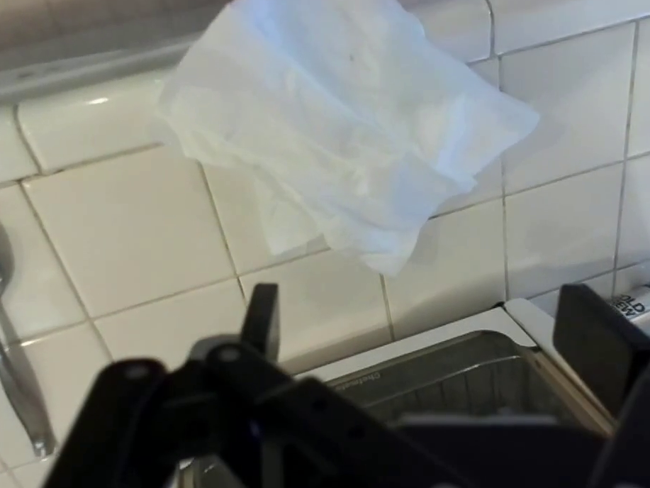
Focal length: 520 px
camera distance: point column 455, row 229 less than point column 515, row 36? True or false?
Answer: false
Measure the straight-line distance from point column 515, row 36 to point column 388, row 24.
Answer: 109 millimetres
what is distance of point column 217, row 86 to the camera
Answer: 292 millimetres
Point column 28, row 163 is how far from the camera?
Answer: 327 millimetres
